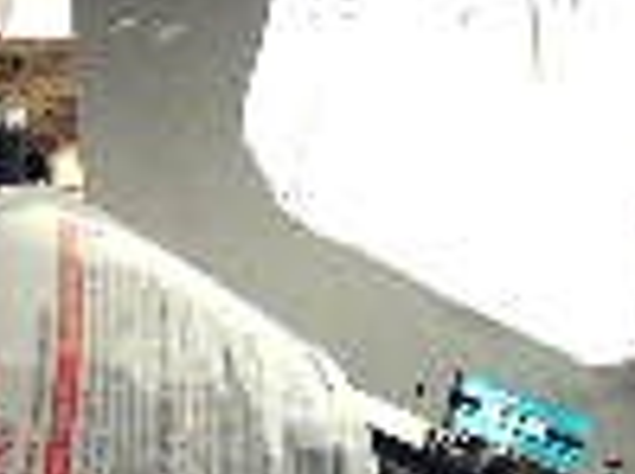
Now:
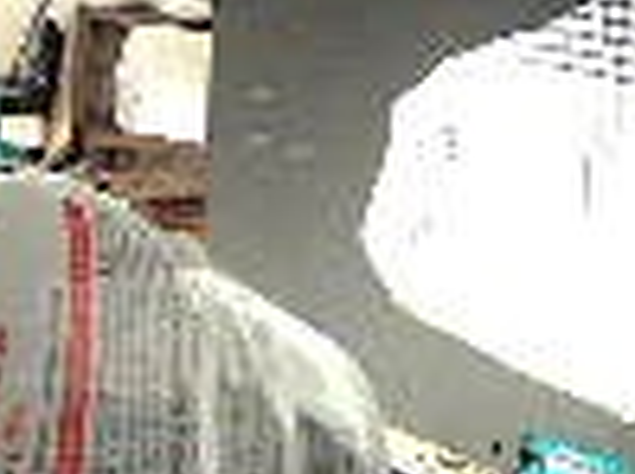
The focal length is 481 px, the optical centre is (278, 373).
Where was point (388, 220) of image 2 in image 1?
[272, 112]
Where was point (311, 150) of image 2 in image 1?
[182, 31]
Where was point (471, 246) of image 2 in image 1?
[379, 133]
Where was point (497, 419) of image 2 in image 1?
[421, 353]
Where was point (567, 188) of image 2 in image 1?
[509, 50]
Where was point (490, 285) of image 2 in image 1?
[406, 184]
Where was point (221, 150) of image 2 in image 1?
[89, 44]
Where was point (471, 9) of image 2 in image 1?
out of view
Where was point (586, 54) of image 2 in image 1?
out of view
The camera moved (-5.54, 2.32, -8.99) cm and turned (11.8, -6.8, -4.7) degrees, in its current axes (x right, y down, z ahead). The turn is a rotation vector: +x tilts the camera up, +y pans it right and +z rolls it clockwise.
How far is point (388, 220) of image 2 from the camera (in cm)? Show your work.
In image 1: (272, 112)
Lens distortion: too large to triangulate
Depth ≈ 44.4 cm
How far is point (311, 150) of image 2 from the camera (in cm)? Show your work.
In image 1: (182, 31)
Lens distortion: too large to triangulate
Depth ≈ 53.2 cm
